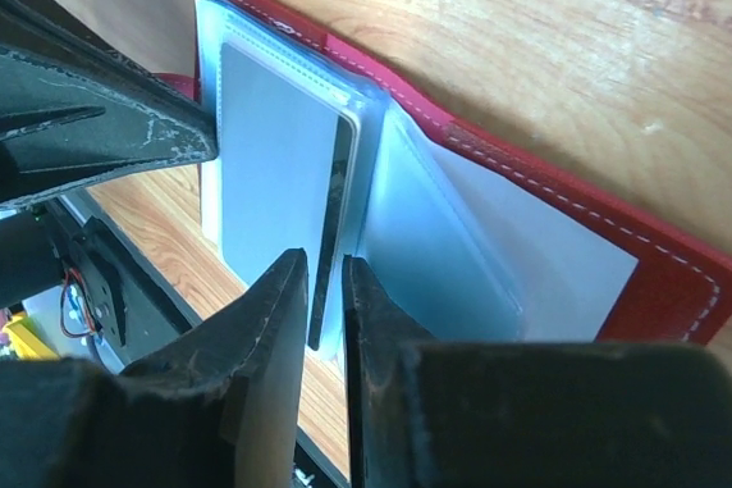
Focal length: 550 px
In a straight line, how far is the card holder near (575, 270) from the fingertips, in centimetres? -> 6.8 centimetres
